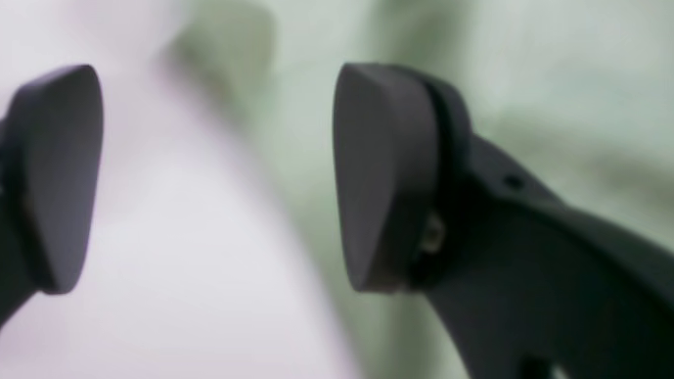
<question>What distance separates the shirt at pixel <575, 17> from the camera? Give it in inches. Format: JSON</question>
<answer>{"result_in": 6.7}</answer>
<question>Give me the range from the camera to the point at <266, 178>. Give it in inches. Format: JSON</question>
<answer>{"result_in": 6.7}</answer>
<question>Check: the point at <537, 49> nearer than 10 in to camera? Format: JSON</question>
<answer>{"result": true}</answer>
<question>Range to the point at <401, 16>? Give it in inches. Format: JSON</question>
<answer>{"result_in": 6.4}</answer>
